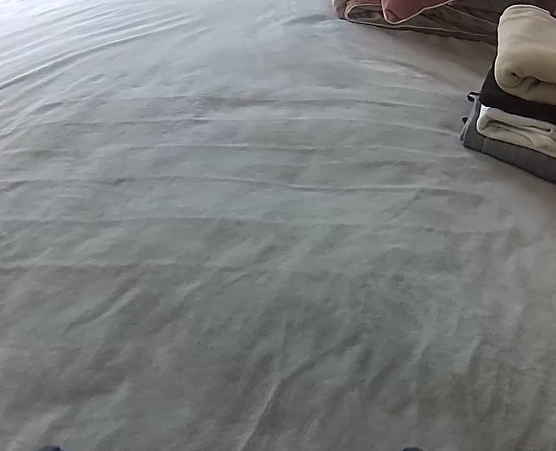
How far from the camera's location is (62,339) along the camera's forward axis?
0.250 meters

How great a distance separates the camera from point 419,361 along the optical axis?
257mm

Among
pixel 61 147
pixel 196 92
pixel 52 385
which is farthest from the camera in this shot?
pixel 196 92

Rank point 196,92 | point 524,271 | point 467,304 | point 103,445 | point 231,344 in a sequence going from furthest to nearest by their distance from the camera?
point 196,92 > point 524,271 > point 467,304 > point 231,344 > point 103,445

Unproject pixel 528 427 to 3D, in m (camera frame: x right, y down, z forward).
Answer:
(0.135, 0.098, 0.225)

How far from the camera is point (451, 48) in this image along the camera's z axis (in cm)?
82.5

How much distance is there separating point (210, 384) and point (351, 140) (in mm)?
305

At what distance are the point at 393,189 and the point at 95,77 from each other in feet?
1.341

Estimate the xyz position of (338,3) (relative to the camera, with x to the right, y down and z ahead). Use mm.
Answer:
(128, -455, 948)

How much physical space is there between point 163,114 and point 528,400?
1.379 feet

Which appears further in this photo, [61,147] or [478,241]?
[61,147]

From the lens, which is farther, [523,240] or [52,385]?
[523,240]

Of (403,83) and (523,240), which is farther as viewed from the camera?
(403,83)

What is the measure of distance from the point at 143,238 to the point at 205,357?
111 mm

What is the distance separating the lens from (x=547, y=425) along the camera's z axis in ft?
0.743

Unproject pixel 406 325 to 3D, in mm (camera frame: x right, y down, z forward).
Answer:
(75, 55, 279)

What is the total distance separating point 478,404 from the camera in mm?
237

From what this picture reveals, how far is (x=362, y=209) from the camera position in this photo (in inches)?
14.98

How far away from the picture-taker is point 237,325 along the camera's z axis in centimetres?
26.8

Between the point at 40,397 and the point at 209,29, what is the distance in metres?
0.723

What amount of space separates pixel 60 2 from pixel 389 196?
3.585 ft

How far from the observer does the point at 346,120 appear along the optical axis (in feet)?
1.669

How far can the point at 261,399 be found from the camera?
23.0 centimetres
